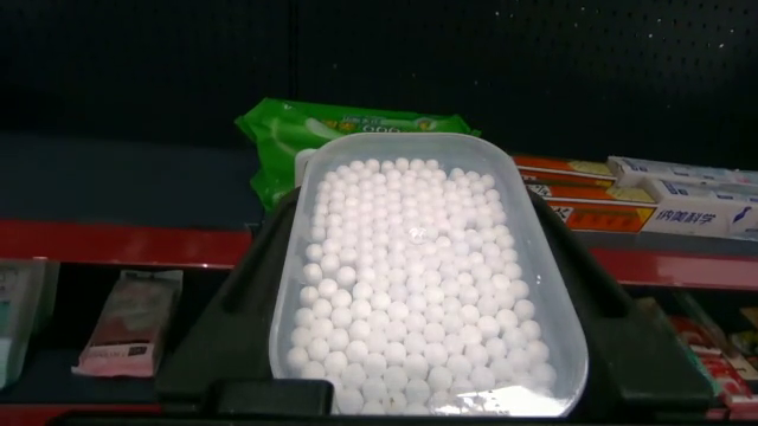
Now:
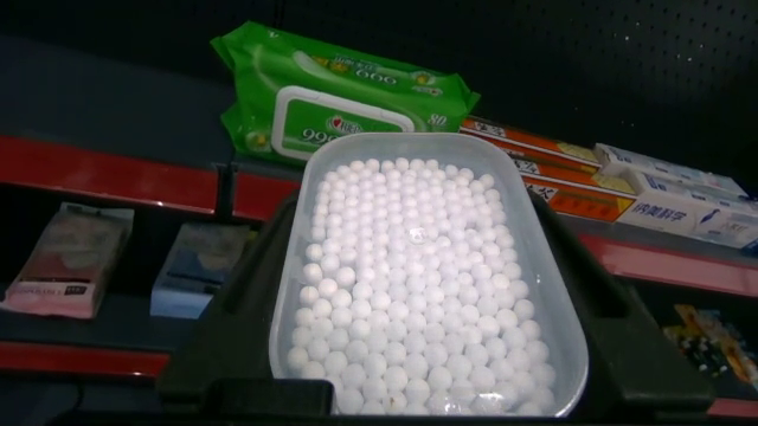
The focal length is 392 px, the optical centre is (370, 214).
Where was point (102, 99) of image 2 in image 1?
[149, 180]
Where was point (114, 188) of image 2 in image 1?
[164, 257]
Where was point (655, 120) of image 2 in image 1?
[674, 121]
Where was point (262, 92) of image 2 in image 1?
[282, 158]
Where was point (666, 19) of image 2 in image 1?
[663, 26]
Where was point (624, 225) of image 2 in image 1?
[651, 233]
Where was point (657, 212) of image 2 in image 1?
[683, 217]
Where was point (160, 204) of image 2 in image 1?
[205, 265]
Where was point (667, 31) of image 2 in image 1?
[667, 37]
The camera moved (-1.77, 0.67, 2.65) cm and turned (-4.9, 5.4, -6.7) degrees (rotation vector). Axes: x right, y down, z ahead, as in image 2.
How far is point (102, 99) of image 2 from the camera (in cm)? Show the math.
Same point in image 1: (149, 180)
Lens distortion: small
Corrected for the turn = (149, 180) rotated by (4.9, -5.4, 6.7) degrees = (102, 113)
Disparity in y = 113 − 99 = 14 px
Pixels from centre = 113 − 214 = -101 px
Depth = (focal length × move down − pixels from centre × move ahead) / disparity = (392 × 0.67 − (-101) × 2.65) / 14 = (262.64 − (-267.65)) / 14 = 530.29 / 14 = 37.9 cm
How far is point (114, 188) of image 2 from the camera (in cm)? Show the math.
Same point in image 1: (164, 257)
Lens distortion: small
Corrected for the turn = (164, 257) rotated by (4.9, -5.4, 6.7) degrees = (113, 197)
Disparity in y = 197 − 188 = 9 px, too small to triangulate
Estimated depth ≈ 34.5 cm
